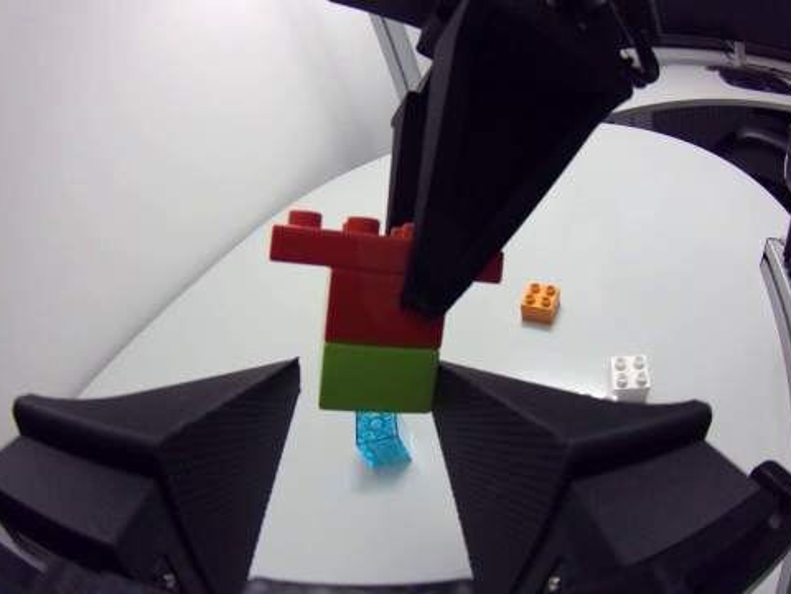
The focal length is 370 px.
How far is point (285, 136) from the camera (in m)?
0.852
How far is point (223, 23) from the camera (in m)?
0.667
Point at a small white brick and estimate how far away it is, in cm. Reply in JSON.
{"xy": [628, 365], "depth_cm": 22.2}
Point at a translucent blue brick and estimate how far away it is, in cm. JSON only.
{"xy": [379, 443], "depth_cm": 24.2}
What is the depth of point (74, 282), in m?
0.509
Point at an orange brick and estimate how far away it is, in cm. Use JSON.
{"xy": [539, 299], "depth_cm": 31.7}
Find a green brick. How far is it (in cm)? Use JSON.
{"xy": [379, 378], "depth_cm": 9.6}
